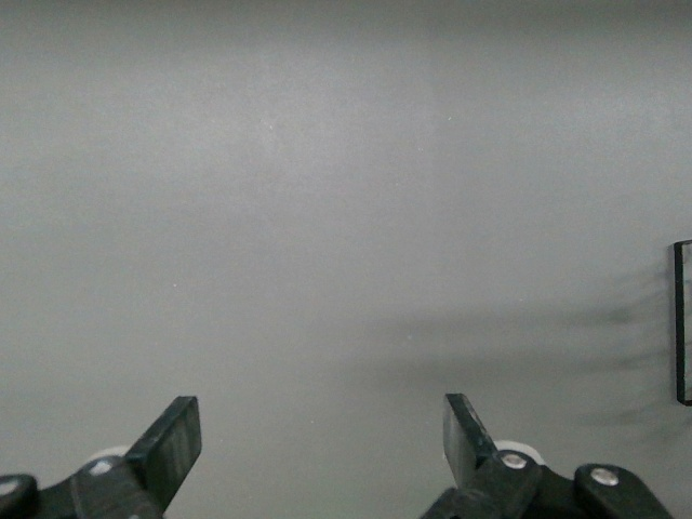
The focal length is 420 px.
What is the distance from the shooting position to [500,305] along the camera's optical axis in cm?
56.2

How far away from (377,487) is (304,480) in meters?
0.107

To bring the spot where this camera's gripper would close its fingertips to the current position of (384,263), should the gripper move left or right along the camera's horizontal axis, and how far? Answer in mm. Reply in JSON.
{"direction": "right", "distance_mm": 57}

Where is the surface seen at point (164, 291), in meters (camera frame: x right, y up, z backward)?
(-0.252, -0.037, -0.570)

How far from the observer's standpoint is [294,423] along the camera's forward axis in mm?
591

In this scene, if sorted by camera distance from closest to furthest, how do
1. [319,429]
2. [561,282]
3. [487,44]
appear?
1. [487,44]
2. [561,282]
3. [319,429]

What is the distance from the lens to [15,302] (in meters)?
0.578

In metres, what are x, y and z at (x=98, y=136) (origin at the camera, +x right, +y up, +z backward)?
(-0.328, 0.167, -0.545)

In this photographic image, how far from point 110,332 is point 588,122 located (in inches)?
27.38

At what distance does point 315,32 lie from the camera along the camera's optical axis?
52.1 centimetres

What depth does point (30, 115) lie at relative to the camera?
54.3 centimetres

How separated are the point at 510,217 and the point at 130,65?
0.529 meters

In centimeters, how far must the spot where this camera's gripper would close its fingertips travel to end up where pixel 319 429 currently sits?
46.2

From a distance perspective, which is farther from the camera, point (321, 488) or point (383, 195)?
point (321, 488)

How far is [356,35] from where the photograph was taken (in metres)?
0.521

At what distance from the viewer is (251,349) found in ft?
1.899

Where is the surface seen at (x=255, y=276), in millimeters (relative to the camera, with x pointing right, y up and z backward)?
(-126, -16, -565)

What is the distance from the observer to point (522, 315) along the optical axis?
22.17 inches

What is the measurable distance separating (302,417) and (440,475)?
21.5 centimetres

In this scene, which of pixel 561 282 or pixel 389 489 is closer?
pixel 561 282

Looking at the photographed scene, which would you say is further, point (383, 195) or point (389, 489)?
point (389, 489)

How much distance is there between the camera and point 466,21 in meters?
0.515

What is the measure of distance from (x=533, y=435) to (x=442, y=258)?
284 millimetres

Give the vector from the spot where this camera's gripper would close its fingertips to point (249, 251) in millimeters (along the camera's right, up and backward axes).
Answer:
(-123, 79, -396)

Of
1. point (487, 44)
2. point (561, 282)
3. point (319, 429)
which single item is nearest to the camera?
point (487, 44)

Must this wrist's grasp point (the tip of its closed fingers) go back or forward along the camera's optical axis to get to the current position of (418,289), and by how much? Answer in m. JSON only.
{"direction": "forward", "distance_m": 0.397}

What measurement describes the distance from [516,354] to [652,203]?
26.3cm
